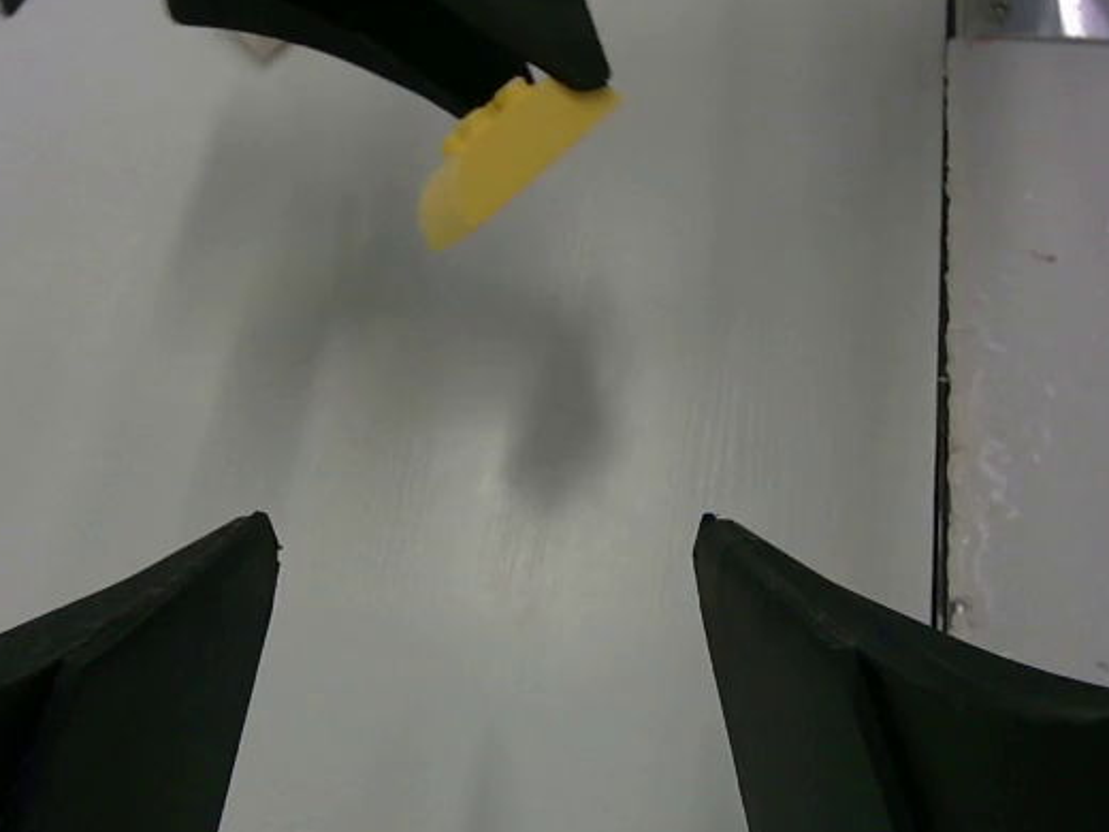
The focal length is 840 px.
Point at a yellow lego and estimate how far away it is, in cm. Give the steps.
Pixel: (515, 137)
Edges: (420, 217), (568, 88)
Apparent size = sqrt((568 - 420)^2 + (217 - 88)^2) = 196 px
Physical size ≈ 5.5 cm
Distance from the camera = focal length * physical size / apparent size = 840 * 5.5 / 196 = 23.6 cm
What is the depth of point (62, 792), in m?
0.082
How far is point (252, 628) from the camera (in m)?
0.140
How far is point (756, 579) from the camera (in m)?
0.115
